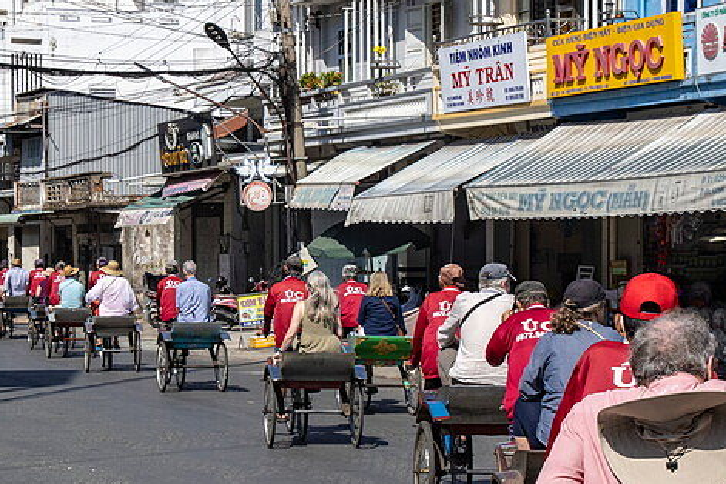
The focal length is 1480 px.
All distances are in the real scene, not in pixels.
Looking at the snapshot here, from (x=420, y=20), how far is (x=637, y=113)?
28.1ft

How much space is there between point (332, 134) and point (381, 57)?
7.69 ft

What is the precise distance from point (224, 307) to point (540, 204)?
14.5 meters

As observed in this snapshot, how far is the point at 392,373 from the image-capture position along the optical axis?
989 inches

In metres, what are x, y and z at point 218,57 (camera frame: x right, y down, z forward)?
(-4.70, -5.97, 48.20)

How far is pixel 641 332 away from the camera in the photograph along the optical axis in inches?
179

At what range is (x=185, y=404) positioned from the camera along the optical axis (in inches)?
735

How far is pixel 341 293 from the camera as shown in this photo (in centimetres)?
1750

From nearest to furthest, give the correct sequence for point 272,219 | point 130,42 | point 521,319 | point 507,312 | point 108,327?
1. point 521,319
2. point 507,312
3. point 108,327
4. point 272,219
5. point 130,42

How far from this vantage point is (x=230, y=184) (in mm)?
42051

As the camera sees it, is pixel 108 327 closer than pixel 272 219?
Yes

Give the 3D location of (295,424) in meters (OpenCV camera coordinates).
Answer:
(-0.69, 1.87, 15.17)

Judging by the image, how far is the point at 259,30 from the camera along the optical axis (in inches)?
1674

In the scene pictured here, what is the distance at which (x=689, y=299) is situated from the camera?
71.8ft

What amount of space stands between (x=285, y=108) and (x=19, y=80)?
38281 millimetres

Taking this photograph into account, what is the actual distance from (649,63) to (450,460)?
1367cm

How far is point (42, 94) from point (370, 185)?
33870mm

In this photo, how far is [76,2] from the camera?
189 ft

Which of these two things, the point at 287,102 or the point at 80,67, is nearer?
the point at 287,102

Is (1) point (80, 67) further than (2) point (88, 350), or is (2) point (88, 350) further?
(1) point (80, 67)

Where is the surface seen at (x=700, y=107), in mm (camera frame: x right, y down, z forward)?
(4983, -1993, 23060)

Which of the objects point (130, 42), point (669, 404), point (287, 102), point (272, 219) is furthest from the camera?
point (130, 42)

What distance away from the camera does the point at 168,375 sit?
66.7 feet
